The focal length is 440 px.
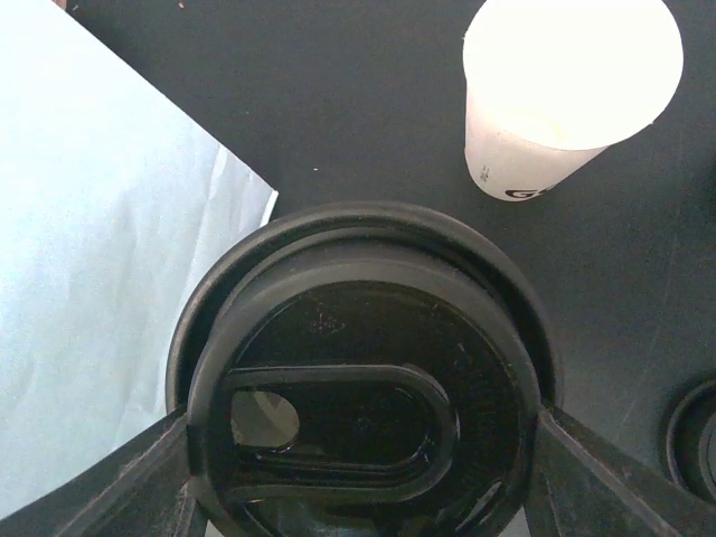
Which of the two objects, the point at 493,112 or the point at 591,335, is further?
the point at 591,335

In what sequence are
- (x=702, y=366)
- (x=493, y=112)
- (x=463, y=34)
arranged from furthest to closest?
(x=463, y=34) > (x=702, y=366) > (x=493, y=112)

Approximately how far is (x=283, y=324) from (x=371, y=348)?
0.02 metres

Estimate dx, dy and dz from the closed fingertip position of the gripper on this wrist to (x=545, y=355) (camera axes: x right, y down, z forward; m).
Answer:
(0.040, -0.014, 0.002)

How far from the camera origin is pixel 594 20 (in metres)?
0.20

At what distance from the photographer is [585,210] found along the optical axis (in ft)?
0.92

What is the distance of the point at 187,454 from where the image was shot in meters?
0.09

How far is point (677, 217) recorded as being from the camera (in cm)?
27.3

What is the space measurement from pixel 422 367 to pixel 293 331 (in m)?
0.03

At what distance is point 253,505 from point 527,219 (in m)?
0.25

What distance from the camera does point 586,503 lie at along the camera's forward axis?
74 mm

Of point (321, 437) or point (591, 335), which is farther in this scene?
point (591, 335)

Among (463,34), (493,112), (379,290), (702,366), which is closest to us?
(379,290)

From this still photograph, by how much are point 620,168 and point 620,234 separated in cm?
4.4

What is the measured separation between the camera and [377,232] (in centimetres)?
9.2

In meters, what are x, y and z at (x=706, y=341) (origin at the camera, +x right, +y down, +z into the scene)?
(0.212, 0.043, 0.259)

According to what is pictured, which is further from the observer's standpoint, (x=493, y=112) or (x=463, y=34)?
(x=463, y=34)

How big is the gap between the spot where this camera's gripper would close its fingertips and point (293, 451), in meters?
0.02

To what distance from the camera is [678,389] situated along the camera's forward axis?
0.843 feet

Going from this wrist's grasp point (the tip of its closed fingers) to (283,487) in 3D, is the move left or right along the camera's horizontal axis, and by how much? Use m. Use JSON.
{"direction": "left", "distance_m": 0.018}

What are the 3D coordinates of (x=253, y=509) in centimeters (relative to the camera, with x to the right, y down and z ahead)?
(-2.2, 5.2, 9.3)

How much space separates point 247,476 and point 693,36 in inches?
14.87

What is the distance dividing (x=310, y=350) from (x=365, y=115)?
25.6 cm

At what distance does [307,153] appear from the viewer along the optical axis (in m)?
0.31

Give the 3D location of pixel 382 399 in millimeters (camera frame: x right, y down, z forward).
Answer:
(6, 28, 93)

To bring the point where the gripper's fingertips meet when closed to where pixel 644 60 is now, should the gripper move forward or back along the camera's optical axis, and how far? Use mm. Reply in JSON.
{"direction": "forward", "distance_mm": 89}

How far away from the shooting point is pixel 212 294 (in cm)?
9.5
